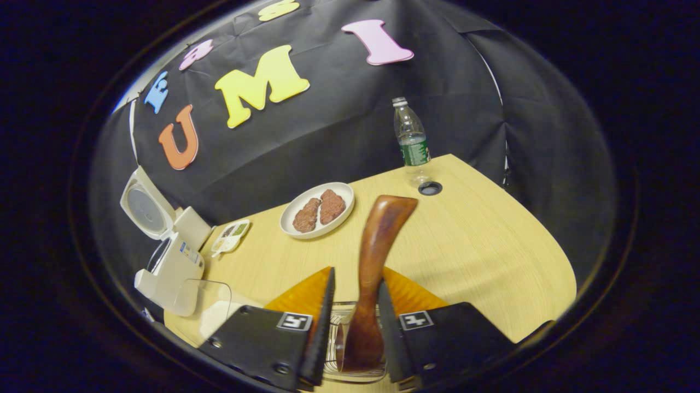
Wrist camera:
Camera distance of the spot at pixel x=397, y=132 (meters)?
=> 0.346m.
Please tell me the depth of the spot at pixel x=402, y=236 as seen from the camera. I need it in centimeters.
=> 29.0cm.
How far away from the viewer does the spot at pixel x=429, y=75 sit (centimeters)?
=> 45.4cm.
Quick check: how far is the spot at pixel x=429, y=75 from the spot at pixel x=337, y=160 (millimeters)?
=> 544mm.
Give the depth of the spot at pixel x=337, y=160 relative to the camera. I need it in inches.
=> 25.2in.
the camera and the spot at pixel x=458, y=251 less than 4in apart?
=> No.
